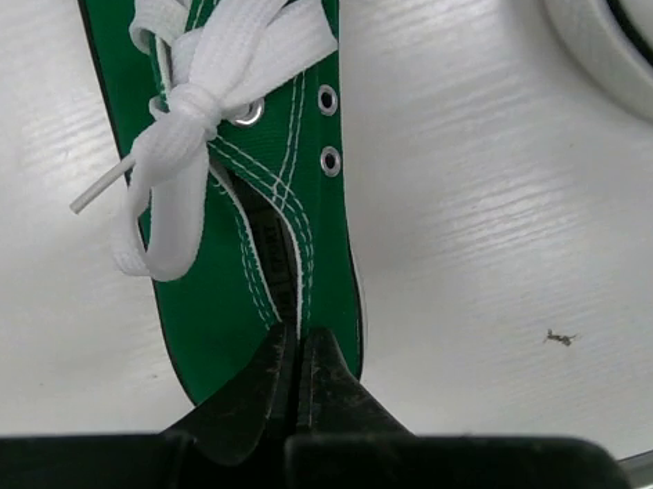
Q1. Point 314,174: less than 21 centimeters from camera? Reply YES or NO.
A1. YES

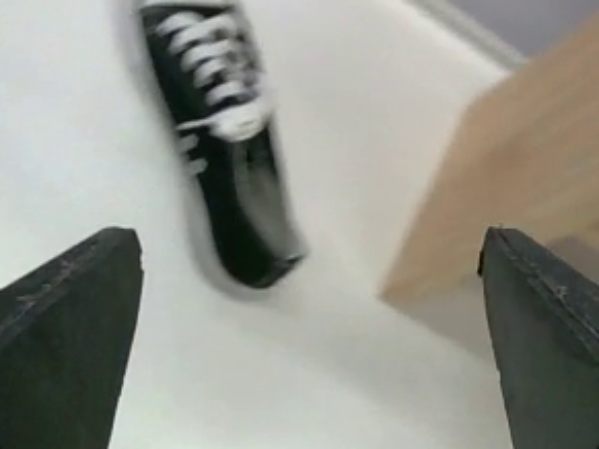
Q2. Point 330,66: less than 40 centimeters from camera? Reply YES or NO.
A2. NO

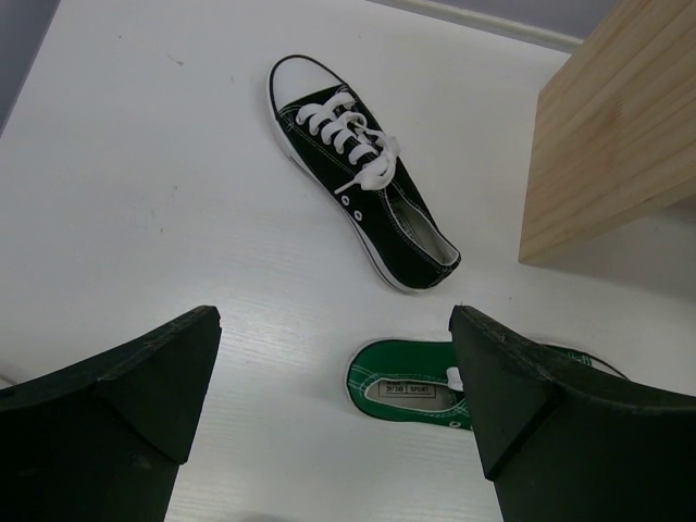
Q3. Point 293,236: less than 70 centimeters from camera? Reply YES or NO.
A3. YES

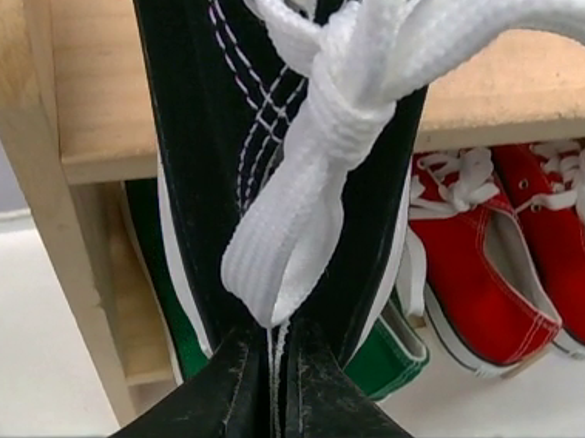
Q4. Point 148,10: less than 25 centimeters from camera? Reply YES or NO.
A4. YES

